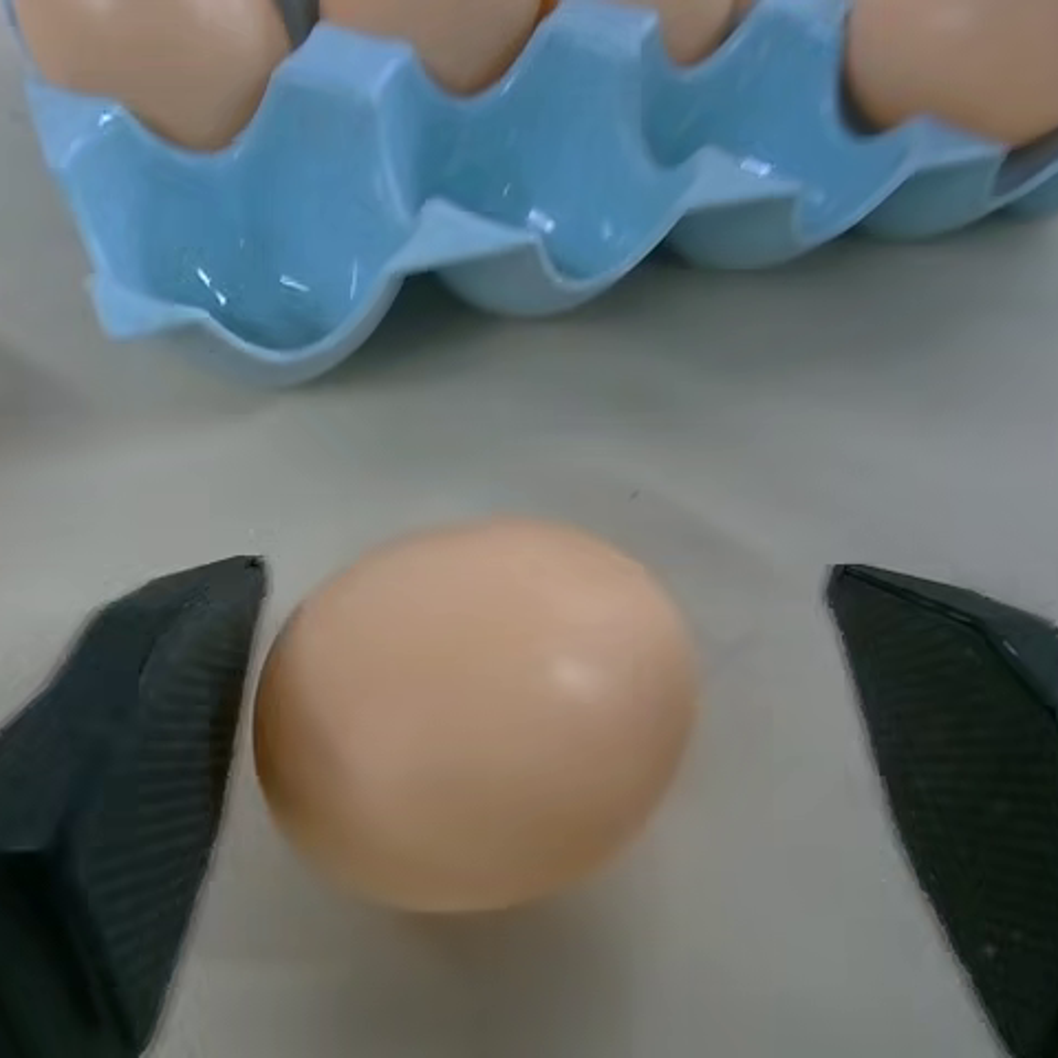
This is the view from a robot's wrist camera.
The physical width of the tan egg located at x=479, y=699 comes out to 4.4 cm.
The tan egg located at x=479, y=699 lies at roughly 7.8 cm from the camera.
